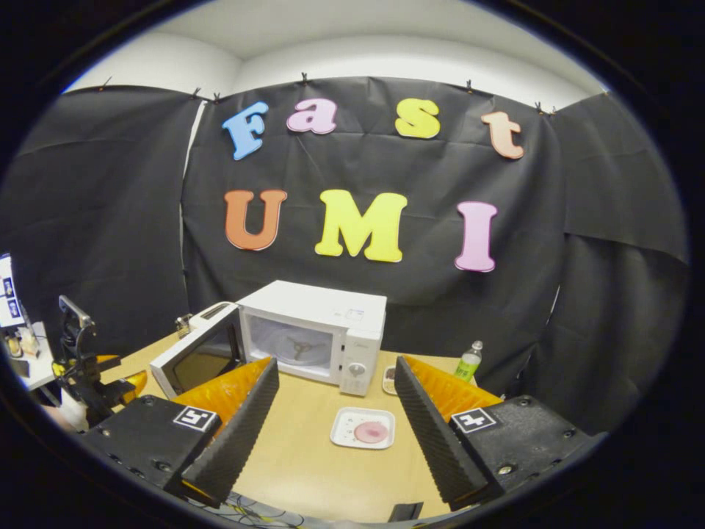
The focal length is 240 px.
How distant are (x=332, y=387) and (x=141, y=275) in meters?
1.03

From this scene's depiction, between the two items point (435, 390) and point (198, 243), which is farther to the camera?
point (198, 243)

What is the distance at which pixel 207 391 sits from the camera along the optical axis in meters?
0.08

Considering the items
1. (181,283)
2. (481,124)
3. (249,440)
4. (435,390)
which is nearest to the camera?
(249,440)

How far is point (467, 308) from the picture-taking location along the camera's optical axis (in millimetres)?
878

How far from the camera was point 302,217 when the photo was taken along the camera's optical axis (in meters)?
0.97

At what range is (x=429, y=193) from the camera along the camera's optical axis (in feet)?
2.84

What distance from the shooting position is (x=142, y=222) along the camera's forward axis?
2.502ft

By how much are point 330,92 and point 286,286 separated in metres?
1.03

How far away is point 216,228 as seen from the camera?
2.998 feet

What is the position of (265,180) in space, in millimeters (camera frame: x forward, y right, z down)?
(932, -379, -429)

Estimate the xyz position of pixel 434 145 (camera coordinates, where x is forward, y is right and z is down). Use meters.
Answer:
(0.815, 0.349, -0.553)

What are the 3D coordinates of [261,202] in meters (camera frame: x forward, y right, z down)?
(0.949, -0.395, -0.315)

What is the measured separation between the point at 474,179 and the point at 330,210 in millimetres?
624

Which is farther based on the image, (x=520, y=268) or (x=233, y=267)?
(x=233, y=267)

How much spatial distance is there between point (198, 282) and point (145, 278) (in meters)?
0.29

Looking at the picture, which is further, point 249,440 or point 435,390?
point 435,390

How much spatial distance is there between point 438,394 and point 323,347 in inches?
24.56

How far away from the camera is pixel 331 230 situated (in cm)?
96.3

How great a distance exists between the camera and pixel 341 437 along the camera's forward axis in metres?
0.41

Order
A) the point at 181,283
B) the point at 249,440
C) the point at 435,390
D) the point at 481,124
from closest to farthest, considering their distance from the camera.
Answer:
1. the point at 249,440
2. the point at 435,390
3. the point at 481,124
4. the point at 181,283

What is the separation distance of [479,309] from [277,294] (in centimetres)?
79.3

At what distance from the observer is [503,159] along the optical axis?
29.68 inches
